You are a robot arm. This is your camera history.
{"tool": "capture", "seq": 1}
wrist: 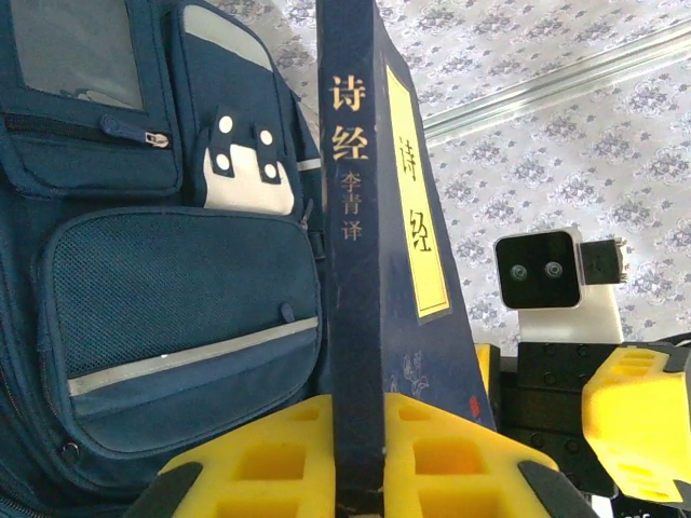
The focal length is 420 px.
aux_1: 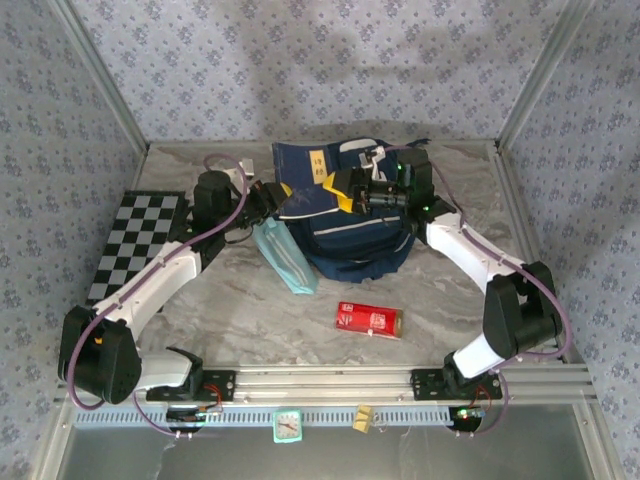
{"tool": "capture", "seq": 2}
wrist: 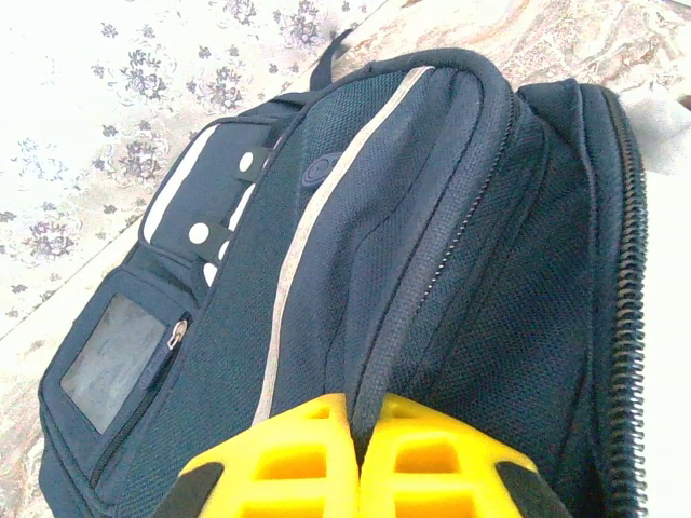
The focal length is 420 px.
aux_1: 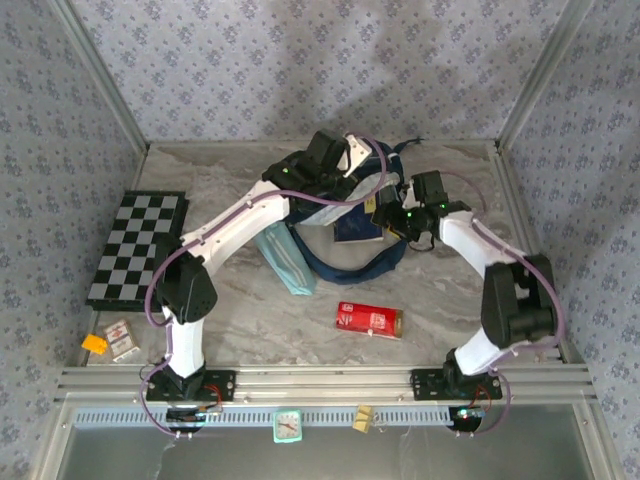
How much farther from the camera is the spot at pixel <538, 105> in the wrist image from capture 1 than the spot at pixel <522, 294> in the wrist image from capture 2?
25.6 inches
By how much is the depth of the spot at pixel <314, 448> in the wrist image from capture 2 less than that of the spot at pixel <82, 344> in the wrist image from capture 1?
6.5 inches
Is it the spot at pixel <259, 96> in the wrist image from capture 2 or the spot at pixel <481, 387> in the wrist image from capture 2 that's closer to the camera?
The spot at pixel <481, 387> in the wrist image from capture 2
